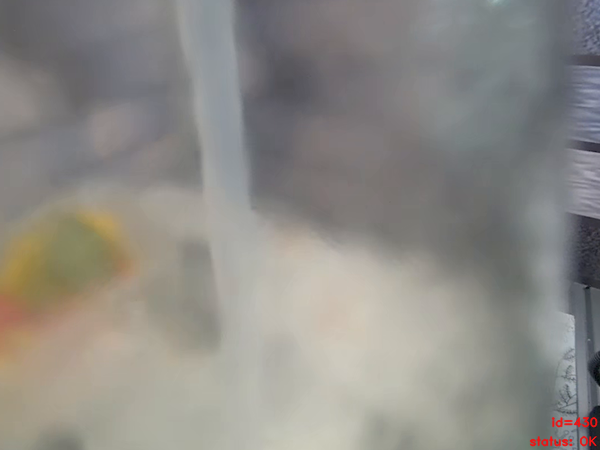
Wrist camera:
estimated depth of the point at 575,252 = 61 centimeters.
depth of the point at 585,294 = 61 centimeters.
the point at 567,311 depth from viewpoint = 58 centimeters.
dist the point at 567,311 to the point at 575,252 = 8 centimeters.
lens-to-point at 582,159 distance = 56 centimeters.
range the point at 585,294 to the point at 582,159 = 18 centimeters.
